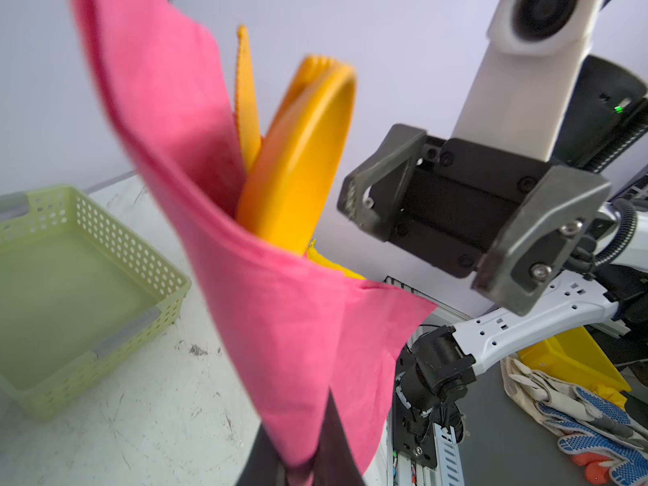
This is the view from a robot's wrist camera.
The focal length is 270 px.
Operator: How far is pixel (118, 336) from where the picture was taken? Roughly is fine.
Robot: About 0.30 m
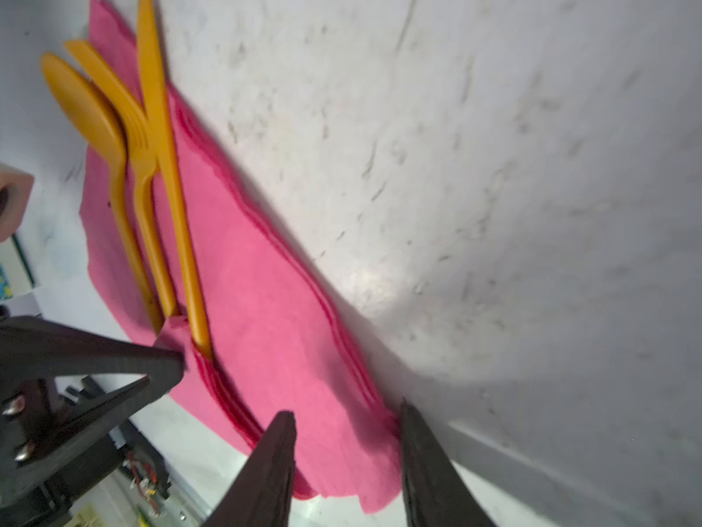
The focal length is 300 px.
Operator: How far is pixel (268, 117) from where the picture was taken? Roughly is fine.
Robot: About 0.09 m
